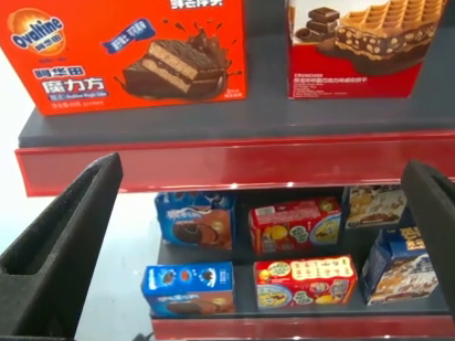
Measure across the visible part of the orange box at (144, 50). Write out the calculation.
Real size ≈ 16.4 cm
Edge pixels: (3, 50), (243, 50)
Size in pixels = 243 - 3 = 240 px
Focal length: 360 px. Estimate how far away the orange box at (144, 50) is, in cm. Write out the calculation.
Distance = focal length * real size / size in pixels = 360 * 16.4 / 240 = 24.6 cm
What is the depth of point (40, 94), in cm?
27.0
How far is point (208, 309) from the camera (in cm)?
53.3
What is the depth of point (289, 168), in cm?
27.3
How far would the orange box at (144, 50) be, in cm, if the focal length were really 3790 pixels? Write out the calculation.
Distance = focal length * real size / size in pixels = 3790 * 16.4 / 240 = 259.0 cm
